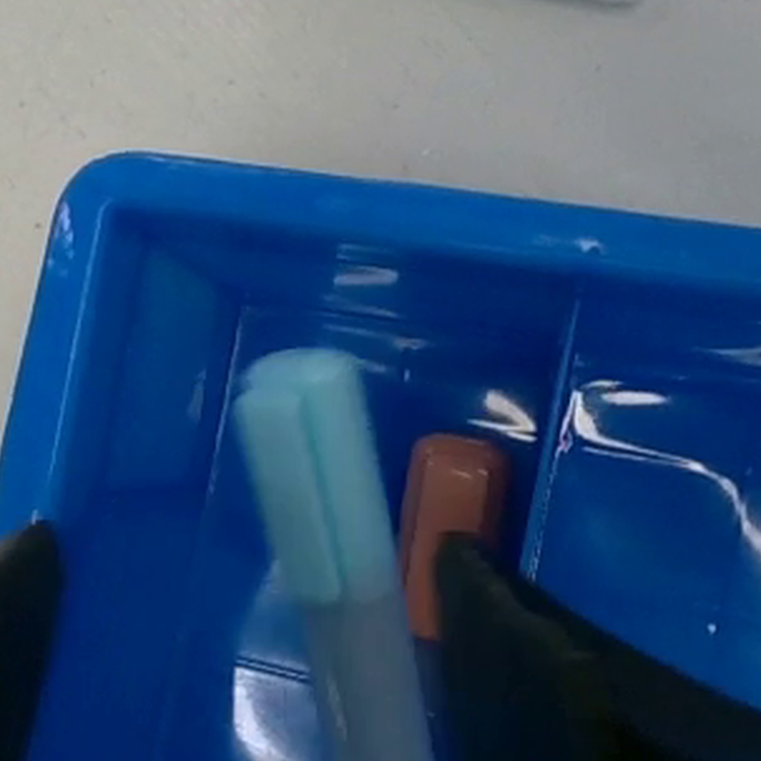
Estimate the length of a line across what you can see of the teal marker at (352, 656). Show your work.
True span ≈ 2.3 cm
Edges: (306, 665), (410, 645)
Apparent span = √((410 - 306)² + (665 - 645)²) = 106 px
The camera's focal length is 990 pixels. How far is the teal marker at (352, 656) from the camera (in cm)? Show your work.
Distance from the camera = focal length · true span / apparent span = 990 · 2.3 / 106 = 21.5 cm
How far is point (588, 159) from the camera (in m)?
0.234
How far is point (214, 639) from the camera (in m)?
0.245
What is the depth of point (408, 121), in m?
0.245
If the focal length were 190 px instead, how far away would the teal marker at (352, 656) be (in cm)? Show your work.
Distance from the camera = focal length · true span / apparent span = 190 · 2.3 / 106 = 4.1 cm
